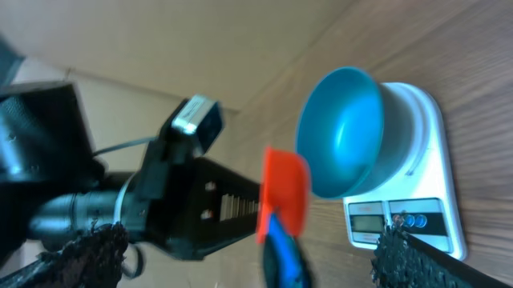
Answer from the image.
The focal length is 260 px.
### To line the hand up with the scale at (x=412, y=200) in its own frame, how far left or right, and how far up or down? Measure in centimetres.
Move 18.1cm right and 11.3cm down.

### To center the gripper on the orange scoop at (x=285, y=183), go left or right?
Right for the orange scoop at (x=285, y=183).

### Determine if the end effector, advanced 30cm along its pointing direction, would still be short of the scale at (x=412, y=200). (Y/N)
N

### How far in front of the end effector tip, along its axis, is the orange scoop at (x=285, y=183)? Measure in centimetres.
5.6cm forward.

